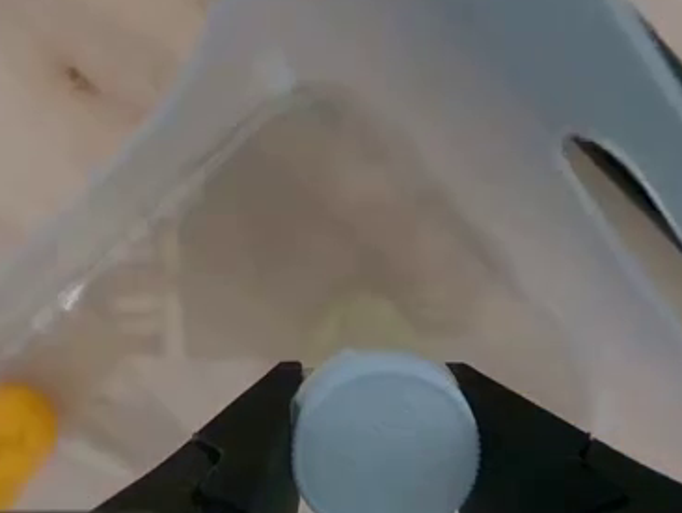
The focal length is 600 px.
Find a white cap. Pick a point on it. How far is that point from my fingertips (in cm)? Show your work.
Where the fingertips would meet: pixel (383, 381), depth: about 10.9 cm
White cap: pixel (386, 433), depth: about 8.1 cm
Forward = object depth - fingertip depth = 8.1 - 10.9 = -2.8 cm
Right of the fingertips: about -0.2 cm
Down from the fingertips: about 0.2 cm
Distance = sqrt(forward^2 + right^2 + down^2) = sqrt((-2.8)^2 + (-0.2)^2 + 0.2^2) = 2.8 cm
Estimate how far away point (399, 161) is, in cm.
14.4
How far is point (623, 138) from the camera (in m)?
0.15
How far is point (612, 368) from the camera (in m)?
0.16
